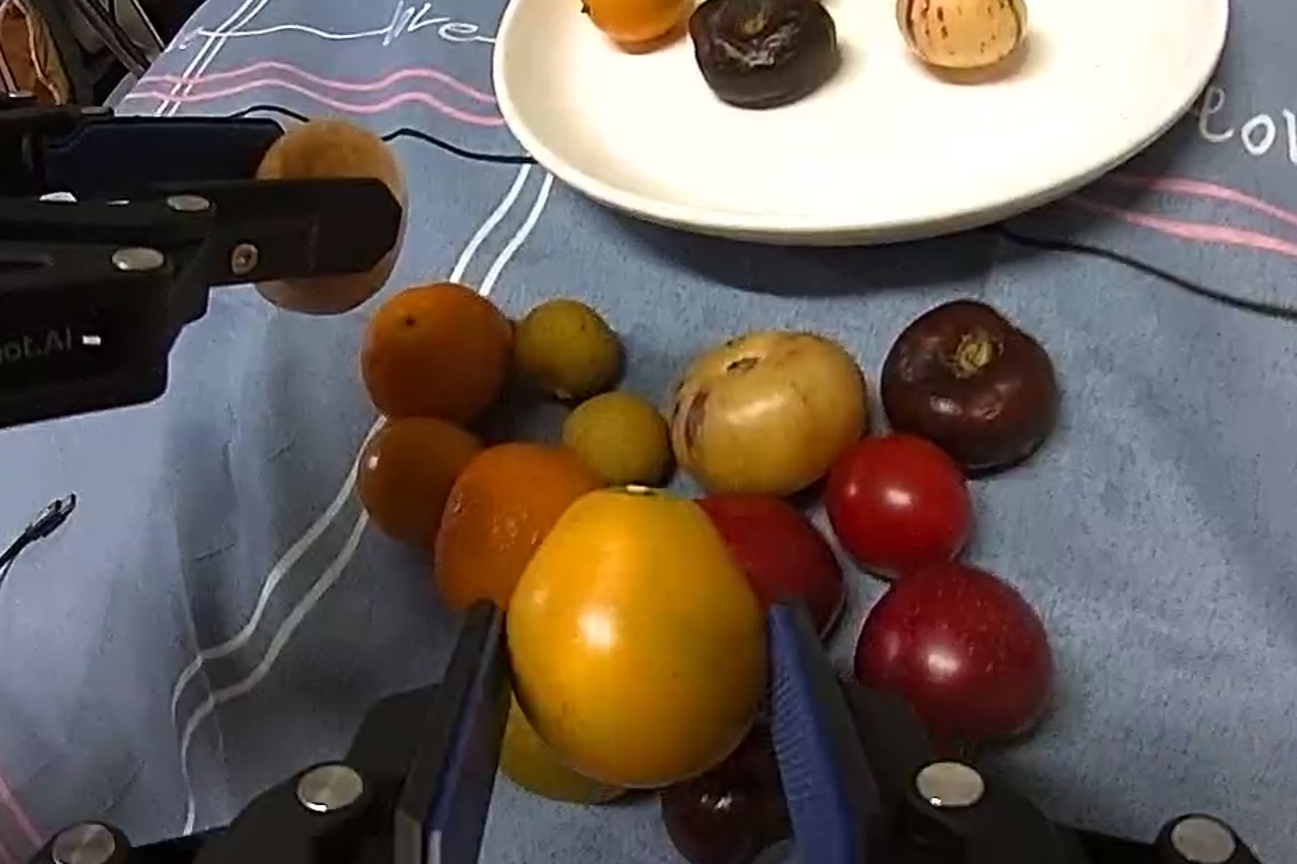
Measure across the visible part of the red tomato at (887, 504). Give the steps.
Physical size ≈ 2.9 cm
Edges: (829, 520), (965, 484)
Size in the image = √((965 - 829)² + (520 - 484)²) = 141 px
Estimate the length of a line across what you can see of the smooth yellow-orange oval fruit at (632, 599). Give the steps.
Physical size ≈ 4.0 cm
Edges: (625, 489), (646, 787)
Size in the image = √((646 - 625)² + (787 - 489)²) = 299 px
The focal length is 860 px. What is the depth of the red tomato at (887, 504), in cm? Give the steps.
Distance from the camera = focal length × physical size / size in the image = 860 × 2.9 / 141 = 17.7 cm
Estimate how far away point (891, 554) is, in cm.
16.9
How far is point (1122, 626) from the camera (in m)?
0.158
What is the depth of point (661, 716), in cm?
9.9
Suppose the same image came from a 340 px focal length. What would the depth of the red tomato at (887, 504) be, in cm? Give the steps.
Distance from the camera = focal length × physical size / size in the image = 340 × 2.9 / 141 = 7.0 cm
